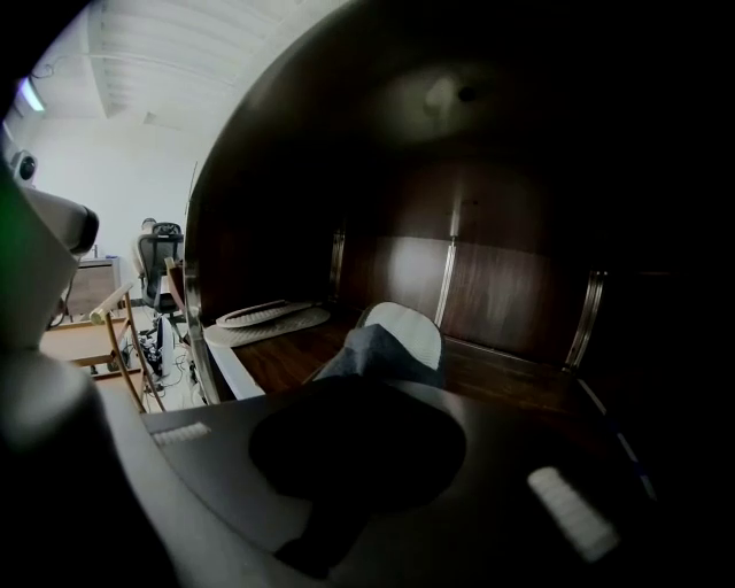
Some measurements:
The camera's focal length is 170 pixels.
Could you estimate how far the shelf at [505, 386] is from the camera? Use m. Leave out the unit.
0.206
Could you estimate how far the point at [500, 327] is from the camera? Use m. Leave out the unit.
0.328
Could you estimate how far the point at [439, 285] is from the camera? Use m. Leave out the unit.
0.404
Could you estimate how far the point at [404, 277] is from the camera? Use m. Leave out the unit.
0.455
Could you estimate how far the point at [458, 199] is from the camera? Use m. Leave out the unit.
0.355
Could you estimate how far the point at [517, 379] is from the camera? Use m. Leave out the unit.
0.220
